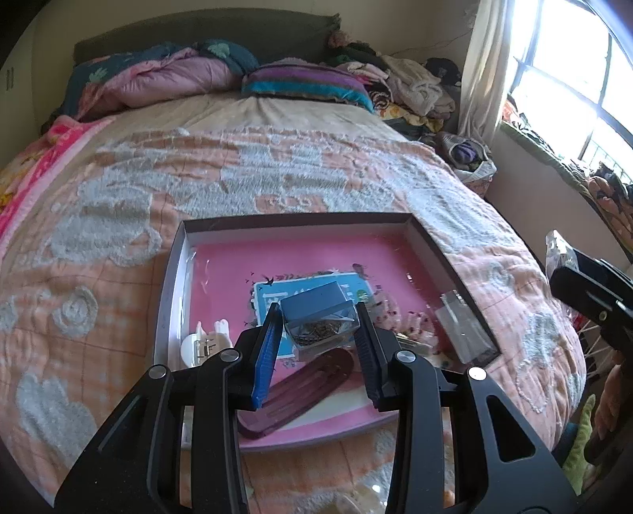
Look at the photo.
Measured from the camera, pixel 469,280 is two hundred ninety-four millimetres away.
Measured from the camera, pixel 374,261 is two hundred ninety-two millimetres away.
Measured from the camera, pixel 456,360 is two hundred seven millimetres away.
